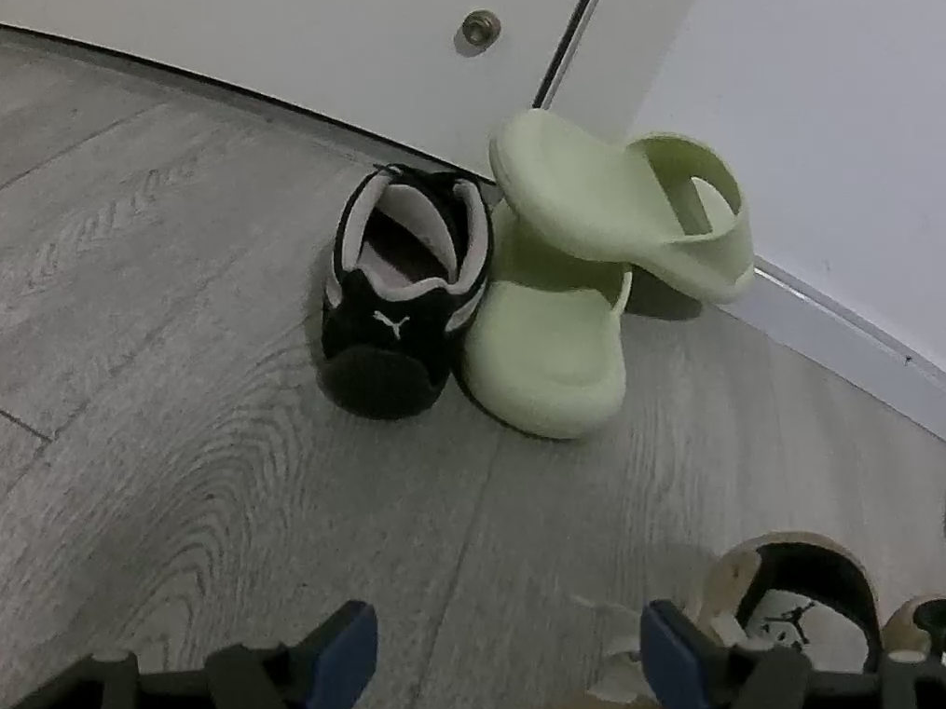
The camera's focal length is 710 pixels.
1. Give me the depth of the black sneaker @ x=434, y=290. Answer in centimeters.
I'd say 34 centimeters.
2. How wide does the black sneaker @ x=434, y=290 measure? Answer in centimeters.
About 8 centimeters.
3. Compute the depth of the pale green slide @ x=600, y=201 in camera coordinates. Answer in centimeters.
Its depth is about 46 centimeters.
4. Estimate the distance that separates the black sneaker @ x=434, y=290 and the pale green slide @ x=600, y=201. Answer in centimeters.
Estimated: 18 centimeters.
